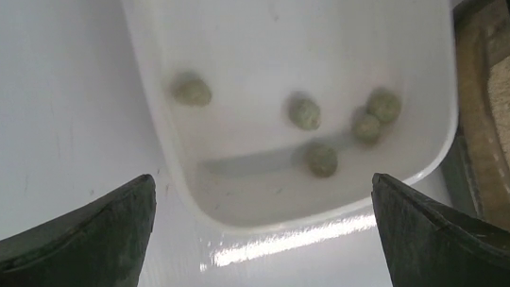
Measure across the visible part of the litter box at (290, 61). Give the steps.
Real span ≈ 29.2 cm
Edges: (141, 74), (453, 47)
Span in the image = √((453 − 141)² + (74 − 47)²) = 313 px
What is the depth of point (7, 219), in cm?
31.5
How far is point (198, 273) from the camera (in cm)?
37.4
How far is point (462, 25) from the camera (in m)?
0.359
